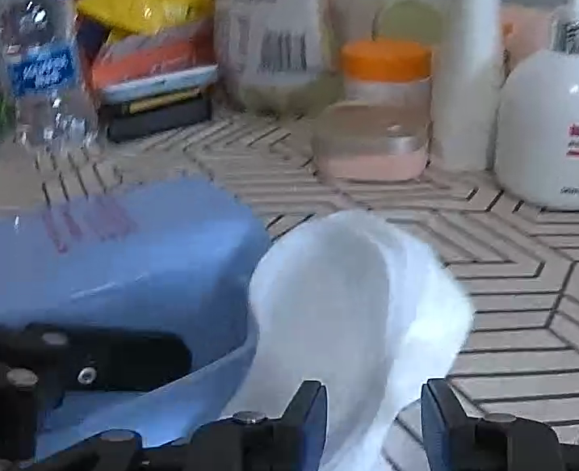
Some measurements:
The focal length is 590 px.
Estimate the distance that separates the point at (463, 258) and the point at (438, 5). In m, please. 0.289m
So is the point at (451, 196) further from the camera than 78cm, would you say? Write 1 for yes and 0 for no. 0
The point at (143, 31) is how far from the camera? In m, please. 0.479m
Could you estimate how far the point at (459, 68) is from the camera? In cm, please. 34.0cm
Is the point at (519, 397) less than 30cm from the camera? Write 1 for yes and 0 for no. 1
